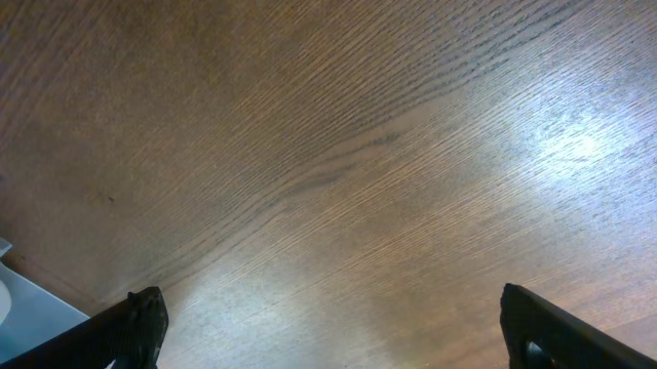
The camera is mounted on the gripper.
(1) How far are the spot at pixel <605, 222> and the spot at pixel <144, 319> from each other? In centimeters, please.
Solution: 30.6 cm
(2) Give the depth of the spot at pixel <144, 319> relative to the camera. In centimeters, please.
Solution: 8.7 cm
(3) quick q: the spot at pixel <538, 21> farther from cam than the spot at pixel <605, 222>? Return a boolean.
Solution: false
(4) Give me the direct distance from the spot at pixel <557, 204> to the spot at pixel <431, 261>. In centimeters, please.
Solution: 10.2 cm
(5) What's the range from the camera to the spot at pixel <557, 204>? In centimeters, please.
Solution: 24.3 cm
(6) So is the spot at pixel <574, 65> further from the camera than 10 cm, would you say? Return a boolean.
Solution: true
(7) Judge whether the spot at pixel <29, 219> lies more than 20 cm away from the camera. Return a boolean.
Solution: true
